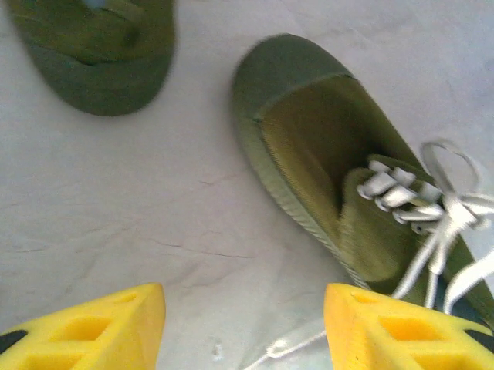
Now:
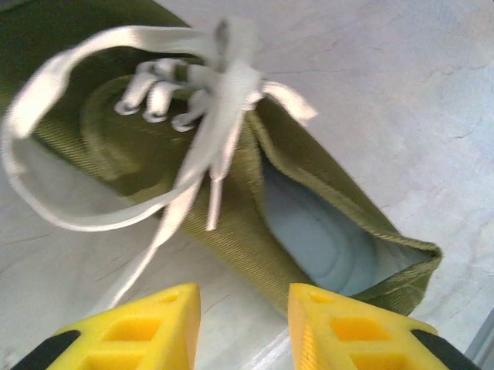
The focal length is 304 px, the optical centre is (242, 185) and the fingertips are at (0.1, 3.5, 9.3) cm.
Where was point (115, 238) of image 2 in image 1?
[293, 273]
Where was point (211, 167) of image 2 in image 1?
[430, 262]
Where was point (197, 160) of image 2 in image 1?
[427, 256]
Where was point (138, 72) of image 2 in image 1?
[379, 169]
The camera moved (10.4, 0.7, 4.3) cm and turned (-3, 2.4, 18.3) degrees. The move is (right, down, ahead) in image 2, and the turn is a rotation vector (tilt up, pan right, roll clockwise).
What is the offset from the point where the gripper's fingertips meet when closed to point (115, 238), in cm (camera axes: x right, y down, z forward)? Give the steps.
In image 1: (293, 273)
Lens distortion: small
Without the rotation = (293, 273) rotated by (3, -2.4, -18.3) degrees = (302, 238)
Parallax in x = 302 - 115 = 187 px
Pixels from centre = 302 - 242 = 60 px
Depth = (focal length * move right - pixels from centre * move ahead) / parallax = (304 * 10.4 - 60 * 4.3) / 187 = (3161.6 - 258) / 187 = 2903.6 / 187 = 15.5 cm
Right of the camera = (x - centre x) * depth / focal length = (115 - 242) * 15.5 / 304 = -6.5 cm
Down from the camera = (y - centre y) * depth / focal length = (238 - 185) * 15.5 / 304 = 2.7 cm
Offset = (right, down, depth) - fingertips = (-6.5, 2.7, 15.5) - (0.1, 3.5, 9.3) = (-6.6, -0.8, 6.2) cm
Is that point where the fingertips would close? no
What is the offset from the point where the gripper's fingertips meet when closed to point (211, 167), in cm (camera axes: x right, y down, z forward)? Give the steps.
In image 1: (430, 262)
Lens distortion: small
Without the rotation = (430, 262) rotated by (3, -2.4, -18.3) degrees = (423, 185)
Parallax in x = 423 - 211 = 212 px
Pixels from centre = 423 - 242 = 181 px
Depth = (focal length * move right - pixels from centre * move ahead) / parallax = (304 * 10.4 - 181 * 4.3) / 212 = (3161.6 - 778.3) / 212 = 2383.3 / 212 = 11.2 cm
Right of the camera = (x - centre x) * depth / focal length = (211 - 242) * 11.2 / 304 = -1.1 cm
Down from the camera = (y - centre y) * depth / focal length = (167 - 185) * 11.2 / 304 = -0.7 cm
Offset = (right, down, depth) - fingertips = (-1.1, -0.7, 11.2) - (0.1, 3.5, 9.3) = (-1.2, -4.2, 1.9) cm
Is that point where the fingertips would close? no
